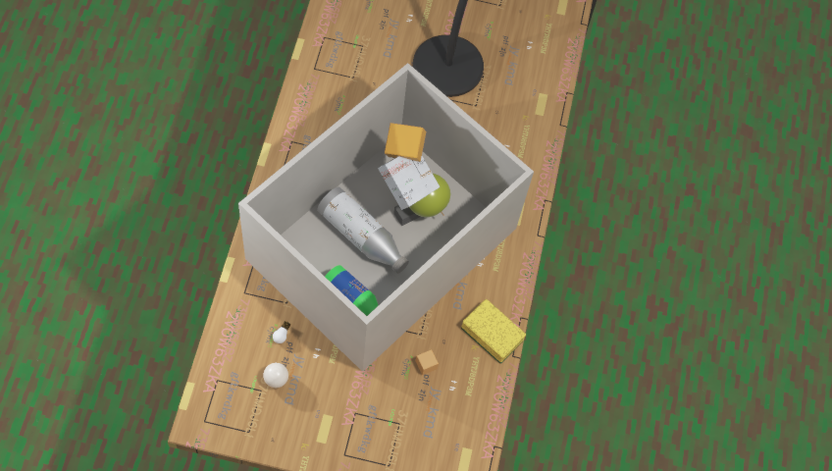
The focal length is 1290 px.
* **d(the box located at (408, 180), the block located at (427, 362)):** 1.0 feet
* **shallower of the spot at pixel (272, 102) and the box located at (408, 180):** The box located at (408, 180)
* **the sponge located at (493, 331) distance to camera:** 7.4 feet
